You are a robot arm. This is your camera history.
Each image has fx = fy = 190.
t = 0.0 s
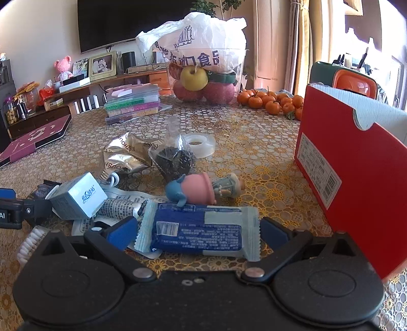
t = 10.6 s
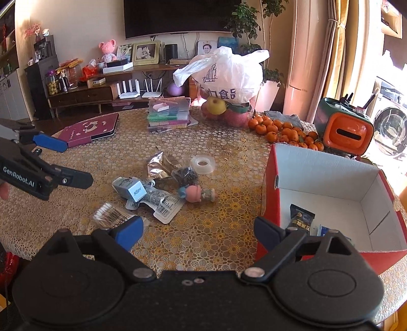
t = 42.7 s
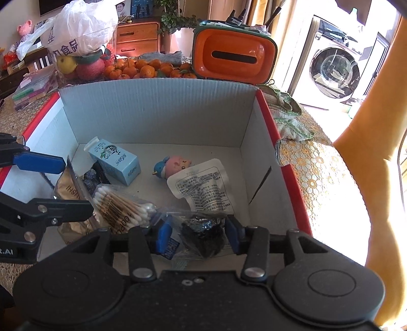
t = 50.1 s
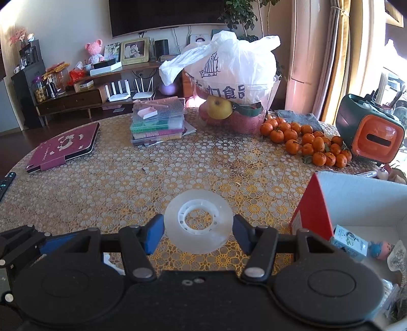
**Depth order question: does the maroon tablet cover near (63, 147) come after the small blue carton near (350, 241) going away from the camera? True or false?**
True

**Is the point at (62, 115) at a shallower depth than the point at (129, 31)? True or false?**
False

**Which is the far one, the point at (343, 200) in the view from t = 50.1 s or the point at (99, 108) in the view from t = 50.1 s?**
point at (99, 108) in the view from t = 50.1 s

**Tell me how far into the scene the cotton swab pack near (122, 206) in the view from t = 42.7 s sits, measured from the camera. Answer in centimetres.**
17.6

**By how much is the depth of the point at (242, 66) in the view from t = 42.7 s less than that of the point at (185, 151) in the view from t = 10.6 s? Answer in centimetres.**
12.8

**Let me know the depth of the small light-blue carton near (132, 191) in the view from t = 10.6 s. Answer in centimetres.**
32.6

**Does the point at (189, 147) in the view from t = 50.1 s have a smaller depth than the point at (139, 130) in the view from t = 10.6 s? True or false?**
True

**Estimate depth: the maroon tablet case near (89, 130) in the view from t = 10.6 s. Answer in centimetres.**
58.3

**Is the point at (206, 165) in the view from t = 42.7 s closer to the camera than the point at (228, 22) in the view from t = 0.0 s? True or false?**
True

